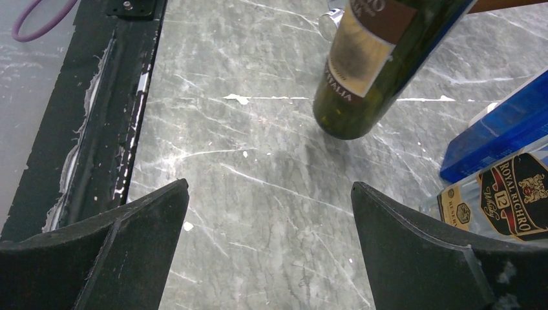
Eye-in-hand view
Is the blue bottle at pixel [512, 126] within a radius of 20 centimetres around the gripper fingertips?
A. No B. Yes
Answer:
A
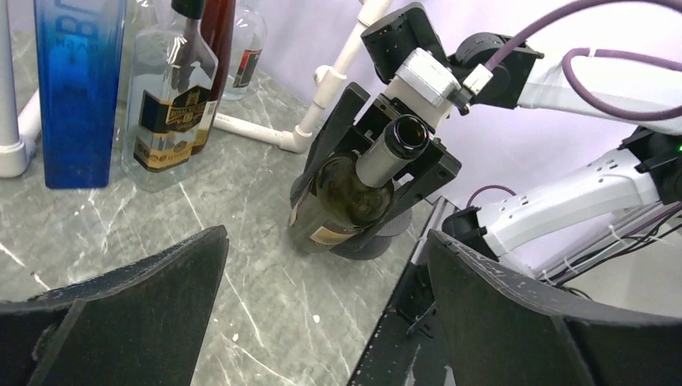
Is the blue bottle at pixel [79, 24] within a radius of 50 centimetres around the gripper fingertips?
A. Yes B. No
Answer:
A
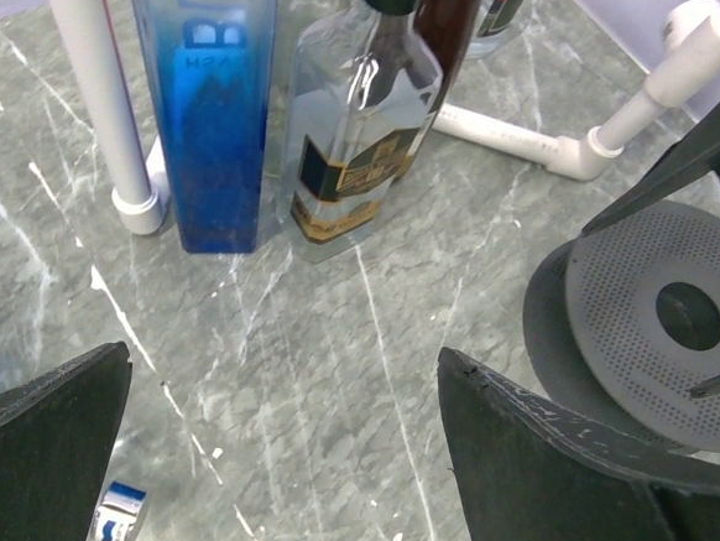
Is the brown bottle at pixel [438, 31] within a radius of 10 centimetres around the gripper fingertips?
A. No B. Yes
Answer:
A
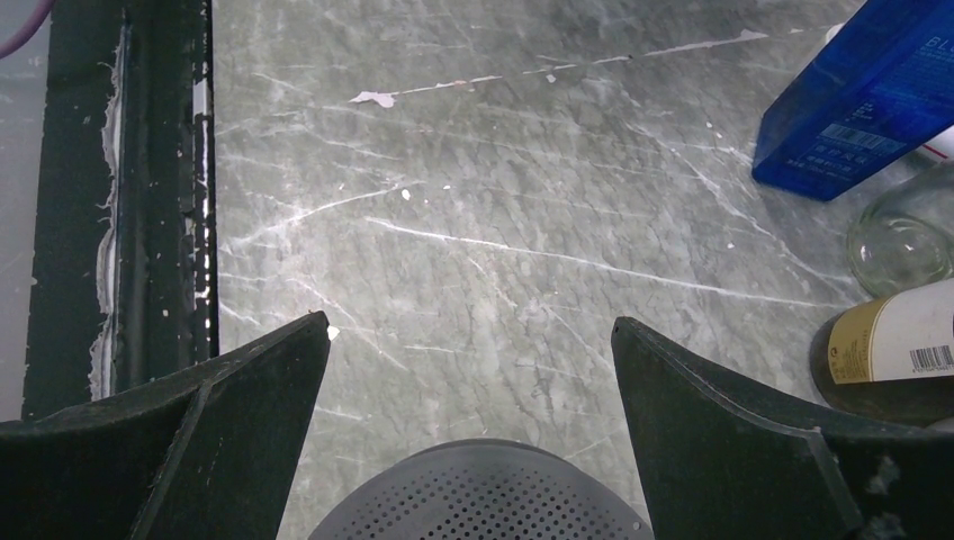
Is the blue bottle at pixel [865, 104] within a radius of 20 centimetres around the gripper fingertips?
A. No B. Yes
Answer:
A
